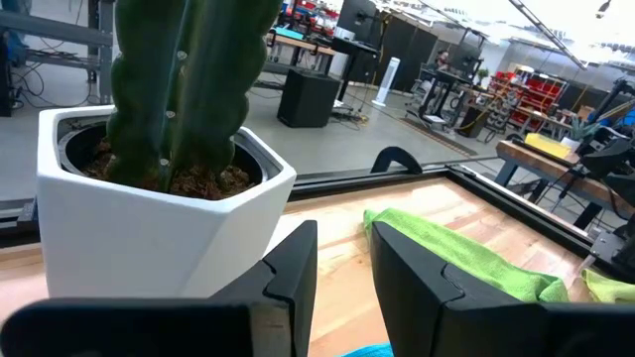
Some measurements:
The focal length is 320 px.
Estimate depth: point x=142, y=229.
14.0 cm

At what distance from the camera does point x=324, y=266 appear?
32.9 cm

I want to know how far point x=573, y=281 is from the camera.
46.9 cm

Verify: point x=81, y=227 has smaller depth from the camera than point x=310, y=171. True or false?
true

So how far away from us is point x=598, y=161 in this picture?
58.6 cm

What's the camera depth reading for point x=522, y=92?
432.5 cm

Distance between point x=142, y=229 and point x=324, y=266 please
21.7 cm

